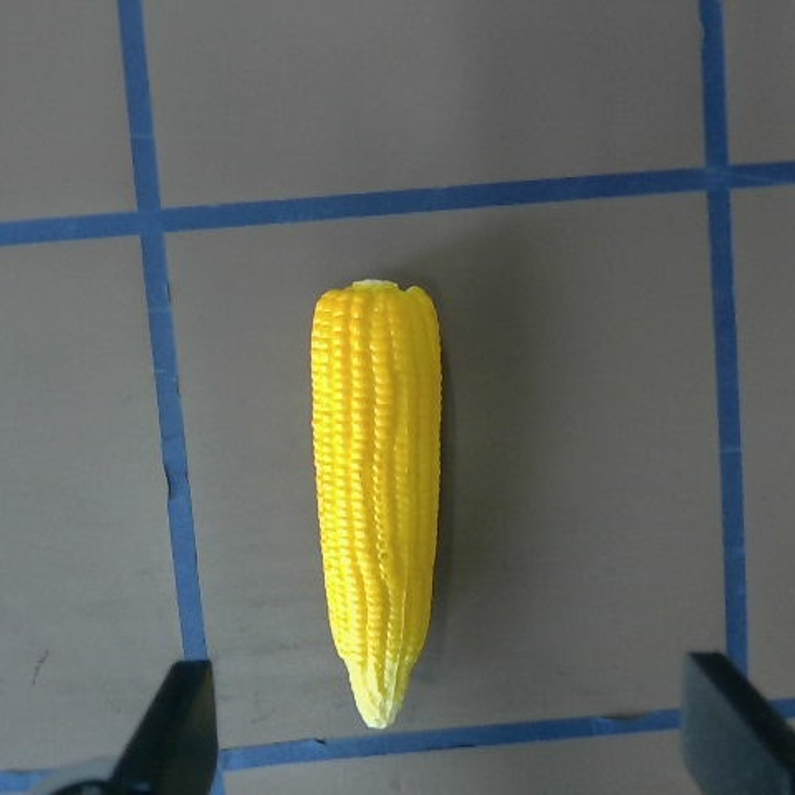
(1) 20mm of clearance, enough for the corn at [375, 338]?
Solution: nope
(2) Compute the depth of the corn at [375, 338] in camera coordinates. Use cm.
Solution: The depth is 28.7cm.
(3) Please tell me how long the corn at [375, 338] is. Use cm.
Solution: It comes to about 18.4cm.
